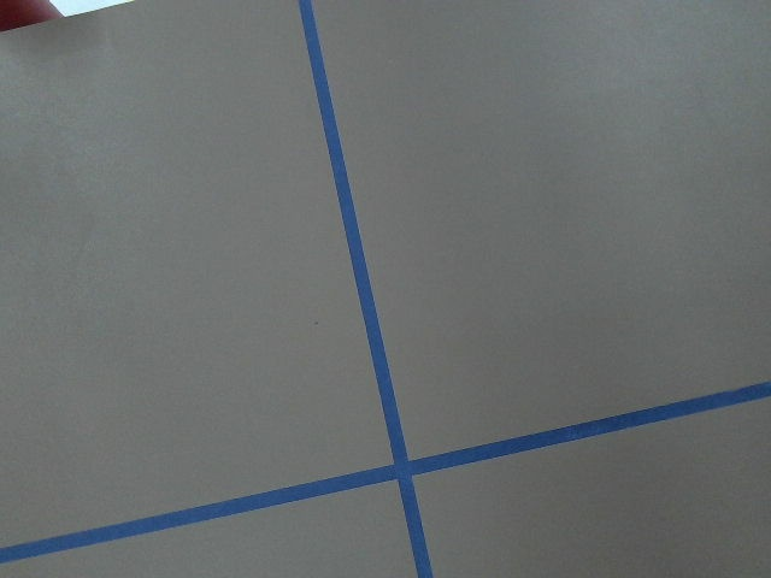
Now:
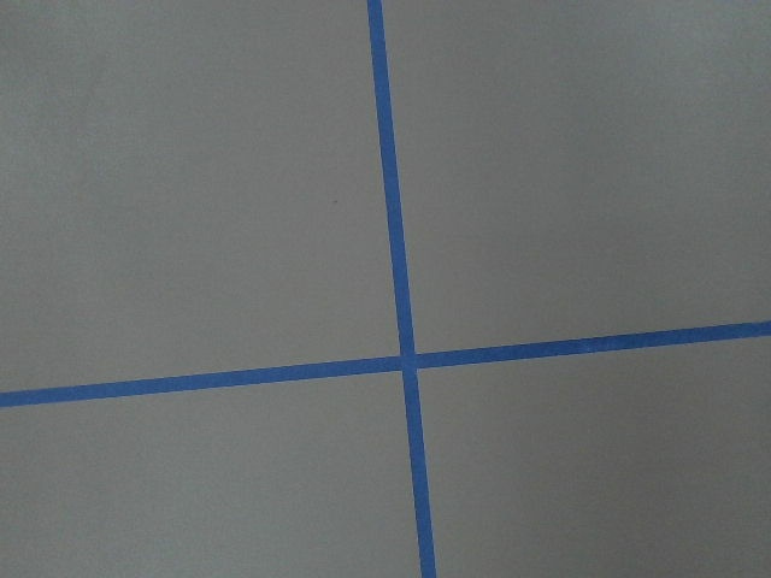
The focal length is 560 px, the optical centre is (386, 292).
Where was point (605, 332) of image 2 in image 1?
[588, 418]
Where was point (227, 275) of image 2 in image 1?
[220, 404]
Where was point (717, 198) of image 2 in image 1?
[673, 276]
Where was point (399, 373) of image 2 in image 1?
[395, 482]
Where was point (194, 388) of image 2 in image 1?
[197, 520]
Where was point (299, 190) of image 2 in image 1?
[281, 316]
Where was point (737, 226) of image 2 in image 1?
[697, 301]
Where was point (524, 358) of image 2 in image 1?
[514, 452]
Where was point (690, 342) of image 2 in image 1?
[672, 417]
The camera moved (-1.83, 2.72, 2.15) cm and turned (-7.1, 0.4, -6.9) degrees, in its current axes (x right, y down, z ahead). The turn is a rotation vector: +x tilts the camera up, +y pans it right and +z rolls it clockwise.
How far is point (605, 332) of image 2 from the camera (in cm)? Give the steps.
Same point in image 1: (588, 418)
Lens distortion: small
Without the rotation = (588, 418) rotated by (7.1, -0.4, 6.9) degrees = (567, 369)
Disparity in x = 567 − 605 = -38 px
Pixels from centre = 567 − 386 = 181 px
Depth = (focal length × move right − pixels from centre × move ahead) ÷ disparity = (560 × (-1.83) − 181 × 2.15) ÷ (-38) = (-1024.8 − 389.15) ÷ (-38) = -1413.95 ÷ (-38) = 37.2 cm
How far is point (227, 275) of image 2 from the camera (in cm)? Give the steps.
Same point in image 1: (220, 404)
Lens distortion: small
Without the rotation = (220, 404) rotated by (7.1, -0.4, 6.9) degrees = (210, 313)
Disparity in y = 313 − 275 = 38 px
Pixels from centre = 313 − 292 = 21 px
Depth = (focal length × move down − pixels from centre × move ahead) ÷ disparity = (560 × 2.72 − 21 × 2.15) ÷ 38 = (1523.2 − 45.15) ÷ 38 = 1478.05 ÷ 38 = 38.9 cm
